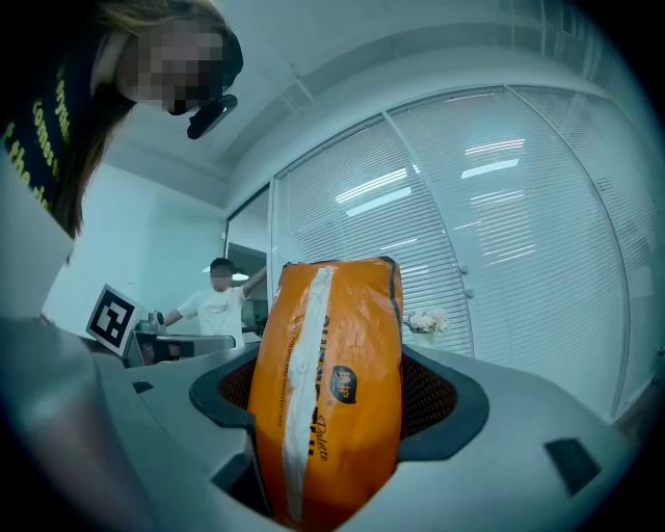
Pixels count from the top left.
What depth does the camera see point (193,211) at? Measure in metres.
1.37 m
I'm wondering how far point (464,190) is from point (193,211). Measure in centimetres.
235 cm
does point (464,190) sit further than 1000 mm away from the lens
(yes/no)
No
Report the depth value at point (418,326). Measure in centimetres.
42 cm
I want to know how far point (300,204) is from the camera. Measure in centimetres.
109 cm
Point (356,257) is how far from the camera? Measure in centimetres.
81 cm
